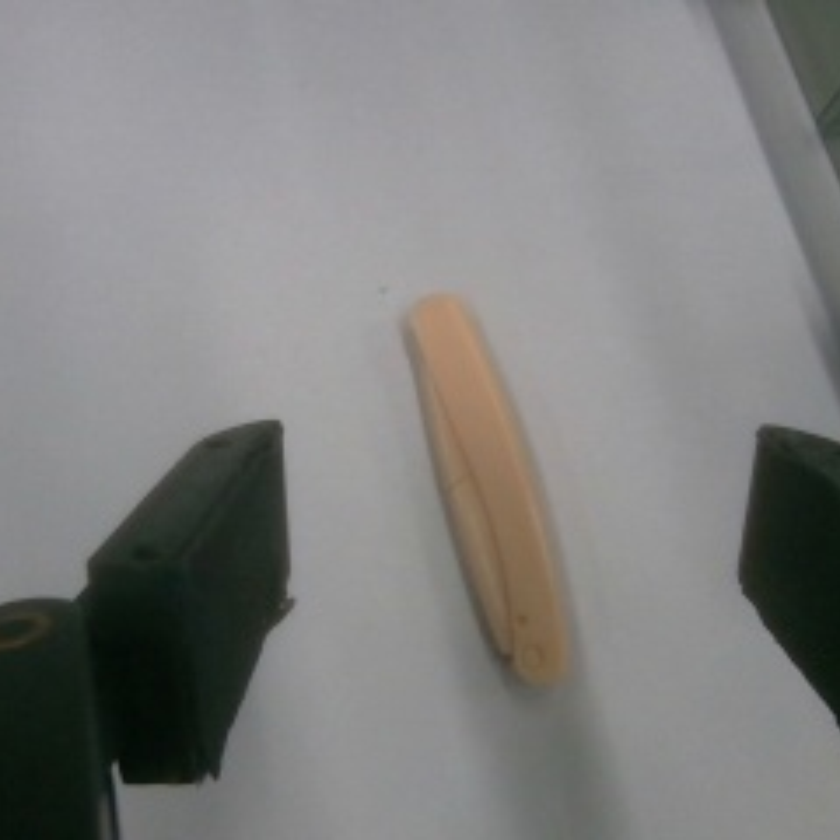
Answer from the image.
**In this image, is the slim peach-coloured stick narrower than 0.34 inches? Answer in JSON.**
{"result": false}

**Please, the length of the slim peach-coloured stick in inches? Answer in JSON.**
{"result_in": 3.2}

